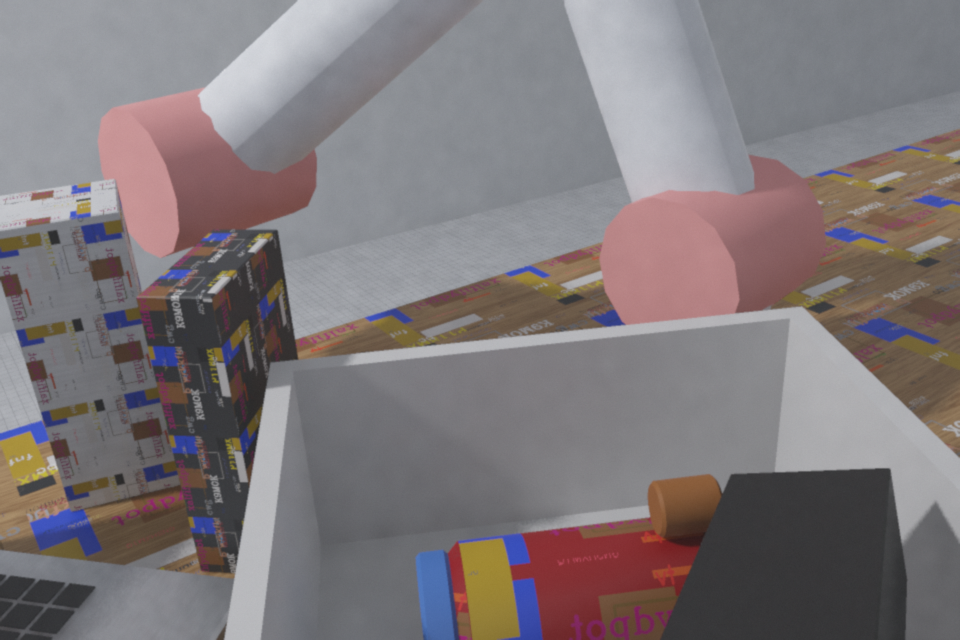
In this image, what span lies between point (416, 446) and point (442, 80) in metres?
2.726

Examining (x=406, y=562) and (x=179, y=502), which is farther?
(x=179, y=502)

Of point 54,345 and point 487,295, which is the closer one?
point 54,345

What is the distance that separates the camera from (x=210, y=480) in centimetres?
50.5

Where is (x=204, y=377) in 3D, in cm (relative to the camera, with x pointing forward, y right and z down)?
(47.6, -14.0, 2.9)

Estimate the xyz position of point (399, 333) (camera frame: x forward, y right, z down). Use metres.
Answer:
(0.800, -0.069, 0.012)

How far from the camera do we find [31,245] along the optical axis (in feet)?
1.717

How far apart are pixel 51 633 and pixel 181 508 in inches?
4.82

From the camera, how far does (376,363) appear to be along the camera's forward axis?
501 mm

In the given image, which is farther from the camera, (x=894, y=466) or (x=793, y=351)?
(x=793, y=351)

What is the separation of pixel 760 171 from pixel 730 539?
0.336m

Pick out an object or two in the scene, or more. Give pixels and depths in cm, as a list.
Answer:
- box [218,373]: 47.4 cm

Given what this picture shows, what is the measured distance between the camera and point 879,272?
859 millimetres

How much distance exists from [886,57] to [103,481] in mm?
4382

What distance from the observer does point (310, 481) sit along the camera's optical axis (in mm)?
528

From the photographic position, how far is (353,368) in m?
0.500

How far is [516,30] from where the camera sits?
318.8 cm

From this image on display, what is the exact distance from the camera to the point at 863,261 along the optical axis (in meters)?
0.883
